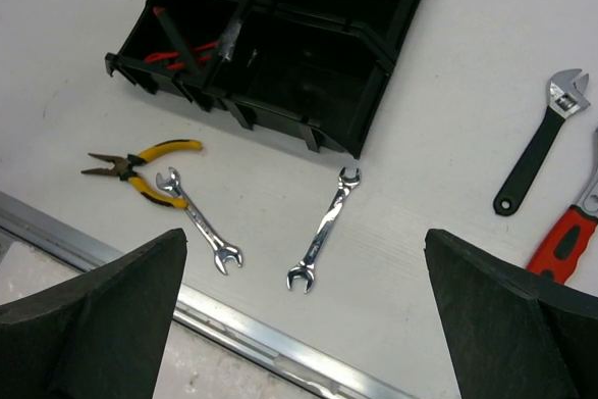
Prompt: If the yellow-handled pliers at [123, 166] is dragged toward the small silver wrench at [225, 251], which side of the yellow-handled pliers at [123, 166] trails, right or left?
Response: left

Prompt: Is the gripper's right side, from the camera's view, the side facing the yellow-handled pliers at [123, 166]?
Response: no

